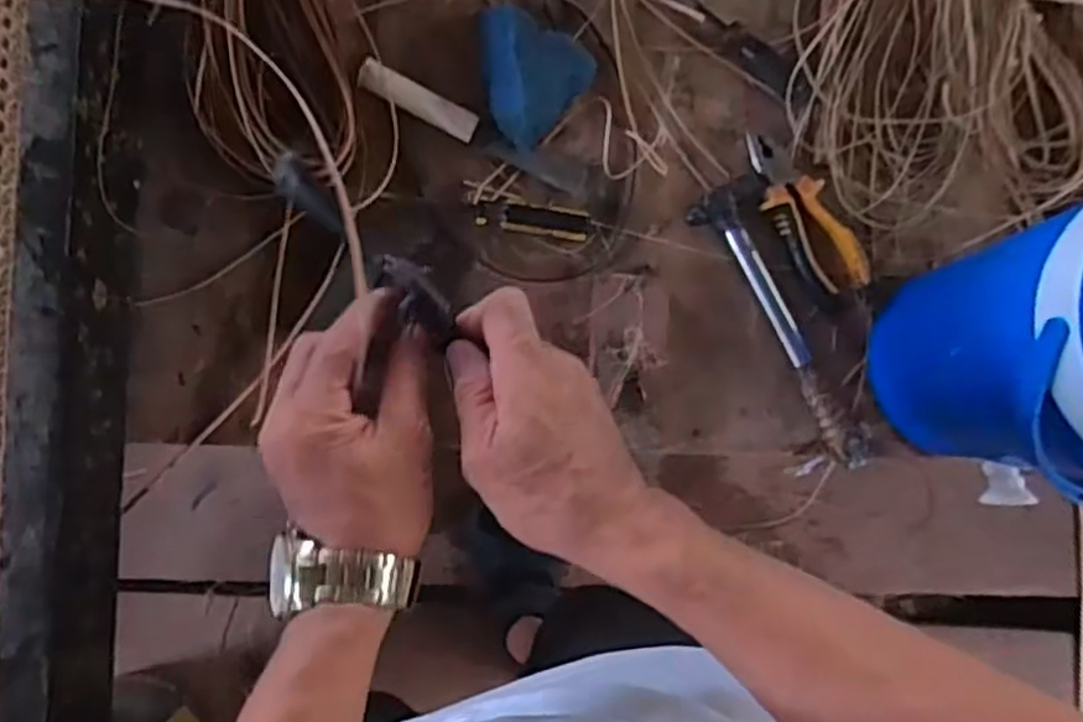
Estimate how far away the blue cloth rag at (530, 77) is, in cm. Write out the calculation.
Edges: (520, 8), (520, 150)
Real size parallel to the image plane ≈ 10.5 cm
Apparent size = 150 - 8 = 142 px
Focal length ≈ 810 px
Distance from the camera = focal length * real size / apparent size = 810 * 10.5 / 142 = 59.9 cm
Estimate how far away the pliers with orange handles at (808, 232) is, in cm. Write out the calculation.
Edges: (754, 133), (859, 309)
Real size parallel to the image plane ≈ 15.8 cm
Apparent size = sqrt((859 - 754)^2 + (309 - 133)^2) = 205 px
Distance from the camera = focal length * real size / apparent size = 810 * 15.8 / 205 = 62.4 cm
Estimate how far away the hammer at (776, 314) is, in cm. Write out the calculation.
Edges: (731, 180), (844, 464)
Real size parallel to the image plane ≈ 23.3 cm
Apparent size = sqrt((844 - 731)^2 + (464 - 180)^2) = 306 px
Distance from the camera = focal length * real size / apparent size = 810 * 23.3 / 306 = 61.7 cm
